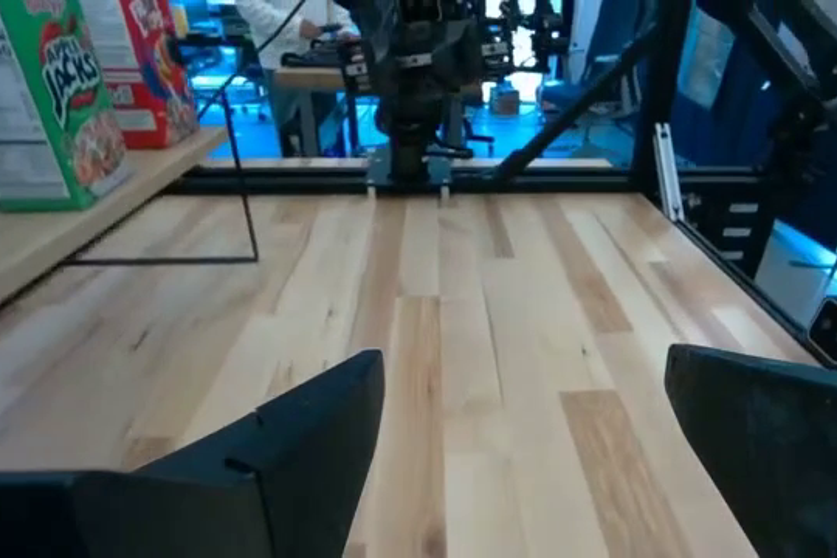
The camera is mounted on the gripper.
Operator: I need to center on the red cereal box at (x=134, y=36). Shift left or right?
Robot: left
Operator: I need the distance between the fingertips and the shelf board at (x=27, y=241).
Robot: ~0.284 meters
Operator: fingertips to the green cereal box at (x=50, y=141) under 0.1 meters? Reply YES or NO.
Robot: NO
Operator: The red cereal box at (x=134, y=36) — depth?
Robot: ~0.363 meters
Operator: From the wrist camera's point of view, how high or low is the red cereal box at (x=134, y=36) relative to the gripper's aim?
Robot: up by 0.102 meters
